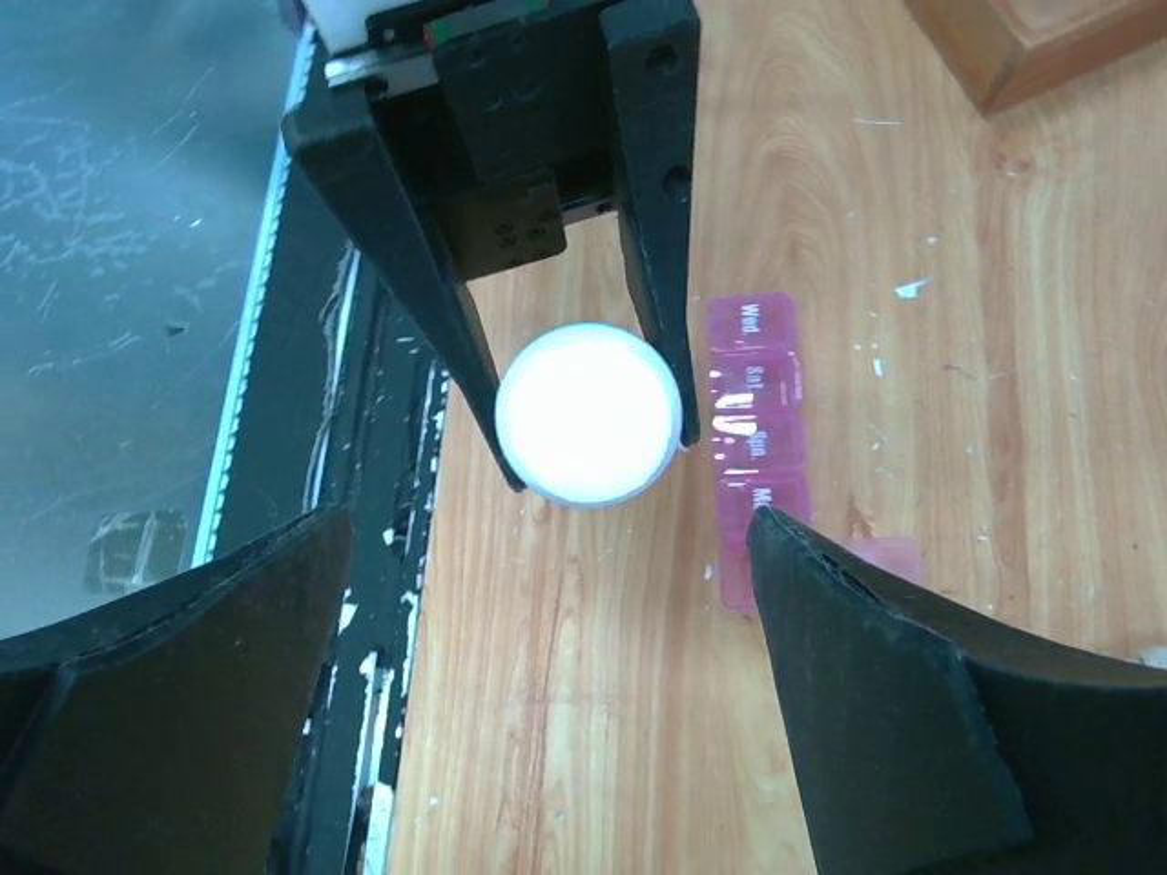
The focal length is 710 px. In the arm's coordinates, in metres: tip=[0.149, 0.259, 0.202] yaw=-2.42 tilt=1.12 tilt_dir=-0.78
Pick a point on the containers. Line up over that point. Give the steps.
Containers: pixel (764, 440)
Where the gripper would land: (626, 573)
Offset right in the picture: about 0.064 m
Offset up in the picture: about 0.055 m
Picture right, in the arm's axes = (cos(yaw), sin(yaw)) = (cos(-2.42), sin(-2.42)) = (-0.751, -0.661)
Picture up, in the arm's axes = (-sin(yaw), cos(yaw)) = (0.661, -0.751)
Move = offset right * picture right + offset up * picture up = 0.064 * (-0.751, -0.661) + 0.055 * (0.661, -0.751) = (-0.012, -0.084) m
Target = tip + move = (0.149, 0.259) + (-0.012, -0.084) = (0.137, 0.175) m
Distance to move = sqrt((-0.012)^2 + (-0.084)^2) = 0.085 m
Lined up already (within 0.02 m)? 0.085 >= 0.02, so no
